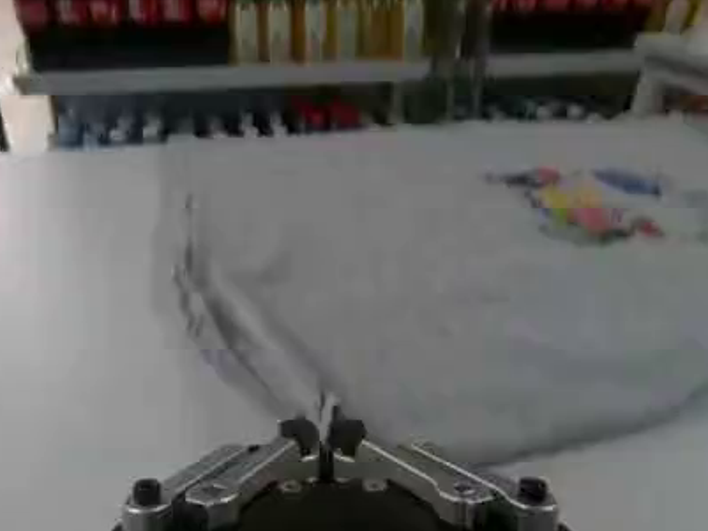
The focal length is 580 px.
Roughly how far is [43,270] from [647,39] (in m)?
1.263

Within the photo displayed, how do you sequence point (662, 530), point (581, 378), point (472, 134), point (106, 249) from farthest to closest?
point (472, 134)
point (106, 249)
point (581, 378)
point (662, 530)

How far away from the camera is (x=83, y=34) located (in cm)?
115.0

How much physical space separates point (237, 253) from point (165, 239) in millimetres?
55

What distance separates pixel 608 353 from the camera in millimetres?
295

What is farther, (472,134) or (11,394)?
(472,134)

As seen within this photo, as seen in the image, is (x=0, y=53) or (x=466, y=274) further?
(x=0, y=53)

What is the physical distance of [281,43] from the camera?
1.245m

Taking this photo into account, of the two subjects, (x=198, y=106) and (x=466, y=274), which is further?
(x=198, y=106)

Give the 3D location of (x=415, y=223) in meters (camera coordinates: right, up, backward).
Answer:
(0.042, 0.029, -0.419)

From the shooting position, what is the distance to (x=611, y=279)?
361mm

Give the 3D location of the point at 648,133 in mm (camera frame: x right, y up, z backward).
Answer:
(290, 131, -621)

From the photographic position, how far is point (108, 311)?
0.994 ft

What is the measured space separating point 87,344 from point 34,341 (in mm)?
28

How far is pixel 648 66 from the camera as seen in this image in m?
1.270

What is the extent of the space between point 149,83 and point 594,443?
1179mm

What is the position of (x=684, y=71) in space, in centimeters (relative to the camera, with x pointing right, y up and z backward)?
(61.3, 36.3, -118.1)

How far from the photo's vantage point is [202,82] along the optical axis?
48.08 inches

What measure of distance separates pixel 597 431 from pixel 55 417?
0.227 metres

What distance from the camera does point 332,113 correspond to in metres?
1.387

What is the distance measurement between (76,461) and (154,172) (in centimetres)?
32.3

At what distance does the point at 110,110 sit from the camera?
4.544ft

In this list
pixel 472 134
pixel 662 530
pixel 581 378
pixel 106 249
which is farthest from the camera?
pixel 472 134
